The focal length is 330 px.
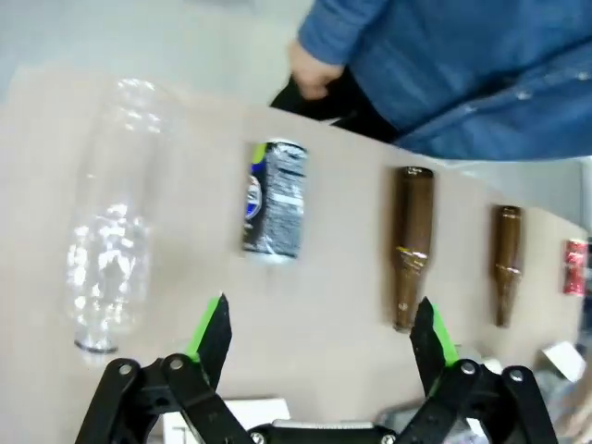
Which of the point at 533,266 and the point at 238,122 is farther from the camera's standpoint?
the point at 533,266

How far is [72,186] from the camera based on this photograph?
21.5 cm

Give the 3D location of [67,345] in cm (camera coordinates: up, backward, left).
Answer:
(-8.4, -20.9, 18.6)

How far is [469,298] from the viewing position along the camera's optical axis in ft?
1.284

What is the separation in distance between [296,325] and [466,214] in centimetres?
26.2

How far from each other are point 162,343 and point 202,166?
15.0 cm

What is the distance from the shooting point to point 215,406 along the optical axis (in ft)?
0.260

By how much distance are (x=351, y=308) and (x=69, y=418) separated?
0.282m

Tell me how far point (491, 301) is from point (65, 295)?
497 mm

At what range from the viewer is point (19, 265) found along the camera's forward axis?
0.193 meters

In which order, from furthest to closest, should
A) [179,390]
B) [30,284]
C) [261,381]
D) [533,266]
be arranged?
[533,266]
[261,381]
[30,284]
[179,390]

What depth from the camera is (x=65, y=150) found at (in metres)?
0.215

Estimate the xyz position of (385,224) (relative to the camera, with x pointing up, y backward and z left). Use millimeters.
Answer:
(16, -347, -88)

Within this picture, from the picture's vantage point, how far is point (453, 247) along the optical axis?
380 mm

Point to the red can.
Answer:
(575,266)

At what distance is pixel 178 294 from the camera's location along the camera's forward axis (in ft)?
0.835

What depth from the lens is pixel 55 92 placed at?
213mm

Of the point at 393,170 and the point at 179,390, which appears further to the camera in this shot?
the point at 393,170
